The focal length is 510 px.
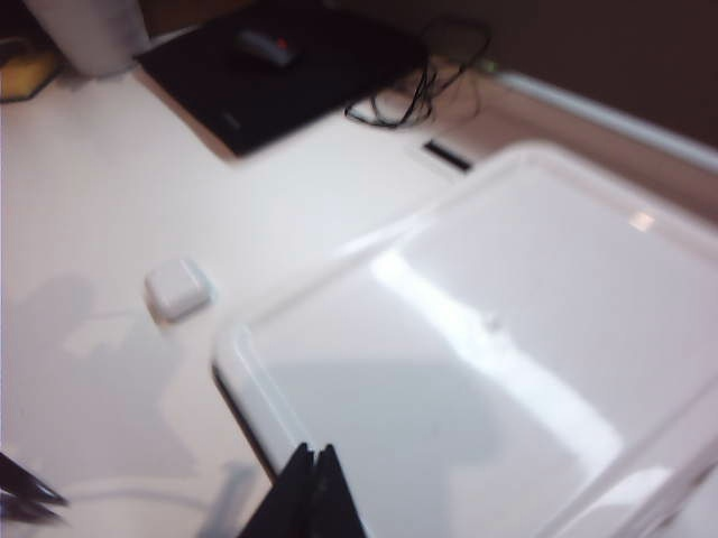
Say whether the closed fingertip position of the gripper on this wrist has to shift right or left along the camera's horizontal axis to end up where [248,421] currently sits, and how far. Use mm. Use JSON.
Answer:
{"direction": "left", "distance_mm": 28}

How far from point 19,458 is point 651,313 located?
391mm

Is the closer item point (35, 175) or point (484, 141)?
point (484, 141)

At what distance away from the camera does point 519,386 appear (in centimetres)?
15.5

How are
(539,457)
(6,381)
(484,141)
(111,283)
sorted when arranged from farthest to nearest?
(484,141) > (111,283) > (6,381) > (539,457)

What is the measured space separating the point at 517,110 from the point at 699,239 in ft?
1.326

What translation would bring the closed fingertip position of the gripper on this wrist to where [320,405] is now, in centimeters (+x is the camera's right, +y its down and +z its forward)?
(-0.5, 0.6, 6.4)

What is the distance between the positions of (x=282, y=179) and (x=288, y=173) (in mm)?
12

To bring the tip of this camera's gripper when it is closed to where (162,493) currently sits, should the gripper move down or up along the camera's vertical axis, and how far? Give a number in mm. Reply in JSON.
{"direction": "down", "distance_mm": 102}

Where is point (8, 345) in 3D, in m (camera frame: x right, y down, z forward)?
(-0.293, 0.064, 0.420)

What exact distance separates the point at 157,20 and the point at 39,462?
72.1 cm

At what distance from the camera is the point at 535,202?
20.7cm

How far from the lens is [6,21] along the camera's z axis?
32.14 inches

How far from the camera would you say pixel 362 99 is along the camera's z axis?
2.008 feet

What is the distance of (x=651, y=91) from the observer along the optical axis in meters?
0.438

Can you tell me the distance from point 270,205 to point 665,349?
0.398 meters

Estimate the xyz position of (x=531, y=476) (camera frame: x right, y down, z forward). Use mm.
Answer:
(45, 56, 138)

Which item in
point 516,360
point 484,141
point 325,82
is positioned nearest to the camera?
point 516,360

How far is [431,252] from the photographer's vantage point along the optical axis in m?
0.197

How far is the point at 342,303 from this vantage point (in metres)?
0.186

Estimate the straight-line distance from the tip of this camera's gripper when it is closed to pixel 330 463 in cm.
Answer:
0.8

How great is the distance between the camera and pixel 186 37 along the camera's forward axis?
768 mm

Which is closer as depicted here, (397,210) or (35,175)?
(397,210)

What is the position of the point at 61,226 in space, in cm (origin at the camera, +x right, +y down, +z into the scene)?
(-31.2, -4.1, 52.6)

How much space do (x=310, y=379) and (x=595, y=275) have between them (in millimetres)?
104

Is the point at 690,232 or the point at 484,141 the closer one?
the point at 690,232

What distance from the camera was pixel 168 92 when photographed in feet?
2.204
